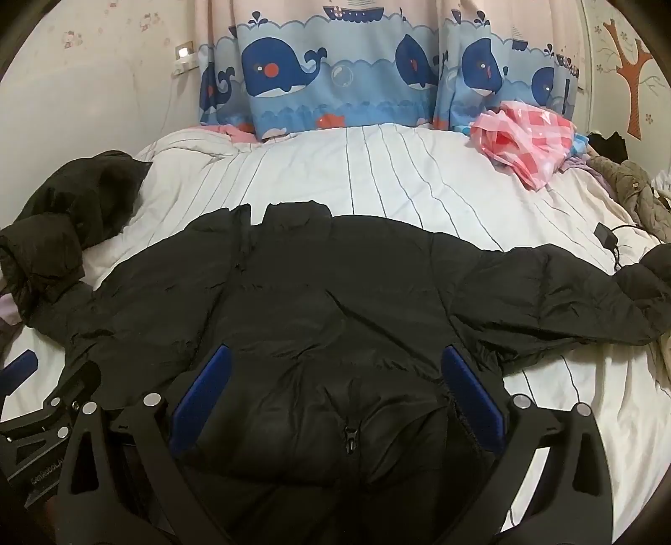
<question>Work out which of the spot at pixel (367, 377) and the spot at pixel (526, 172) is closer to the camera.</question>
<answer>Going with the spot at pixel (367, 377).</answer>
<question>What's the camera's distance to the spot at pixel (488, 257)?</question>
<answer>The depth is 26.6 centimetres.</answer>
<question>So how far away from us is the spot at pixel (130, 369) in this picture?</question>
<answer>Roughly 16.1 centimetres from the viewpoint.</answer>
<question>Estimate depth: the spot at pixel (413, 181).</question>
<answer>Depth: 49.0 centimetres.</answer>
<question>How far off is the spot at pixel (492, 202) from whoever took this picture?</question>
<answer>I'd say 39.7 centimetres.</answer>
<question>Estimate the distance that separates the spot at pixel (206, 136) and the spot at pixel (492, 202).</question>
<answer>approx 81.6 centimetres</answer>
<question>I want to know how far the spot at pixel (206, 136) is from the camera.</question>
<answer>67.1 centimetres, roughly.</answer>
